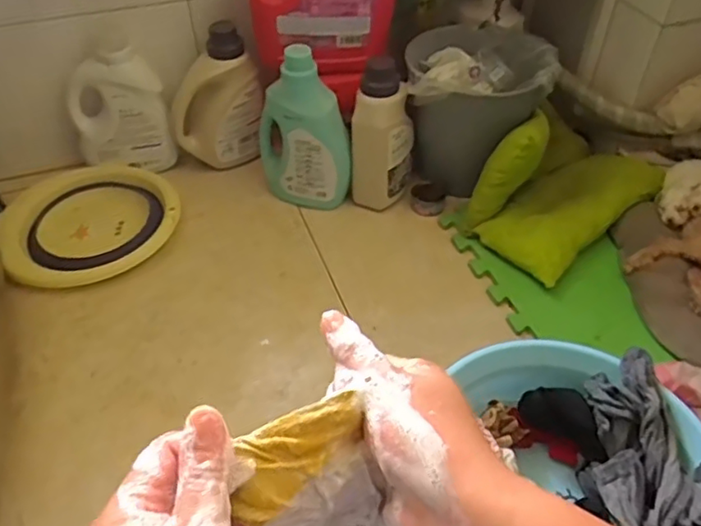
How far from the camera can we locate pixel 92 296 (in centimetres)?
100.4

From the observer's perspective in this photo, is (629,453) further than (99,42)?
No

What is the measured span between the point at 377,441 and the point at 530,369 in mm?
586

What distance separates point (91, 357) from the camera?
2.953 feet

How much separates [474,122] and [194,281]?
62.0 cm

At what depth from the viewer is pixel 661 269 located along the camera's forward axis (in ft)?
3.235

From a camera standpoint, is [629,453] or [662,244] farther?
[662,244]

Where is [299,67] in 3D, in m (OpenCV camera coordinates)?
(-0.084, -0.320, 0.991)

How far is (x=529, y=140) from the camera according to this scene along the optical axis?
3.192ft

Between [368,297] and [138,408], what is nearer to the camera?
[138,408]

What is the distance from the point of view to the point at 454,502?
24.4cm

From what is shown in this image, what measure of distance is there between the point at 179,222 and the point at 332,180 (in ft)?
0.961

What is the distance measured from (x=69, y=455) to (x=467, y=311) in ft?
2.038

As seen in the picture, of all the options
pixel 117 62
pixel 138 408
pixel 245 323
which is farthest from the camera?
pixel 117 62

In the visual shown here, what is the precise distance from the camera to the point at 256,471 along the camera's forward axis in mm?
251

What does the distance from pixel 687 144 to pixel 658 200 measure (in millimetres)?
135

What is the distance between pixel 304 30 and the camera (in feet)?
3.469

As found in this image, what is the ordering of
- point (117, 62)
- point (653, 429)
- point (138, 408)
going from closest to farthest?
point (653, 429) → point (138, 408) → point (117, 62)

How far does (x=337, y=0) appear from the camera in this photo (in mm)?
1037

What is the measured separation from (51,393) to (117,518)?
27.38 inches

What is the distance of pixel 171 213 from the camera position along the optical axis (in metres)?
1.092

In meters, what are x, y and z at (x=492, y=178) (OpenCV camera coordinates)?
(0.240, -0.142, 1.021)

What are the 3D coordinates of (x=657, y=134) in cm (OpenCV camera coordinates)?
(57.6, -24.1, 113.0)
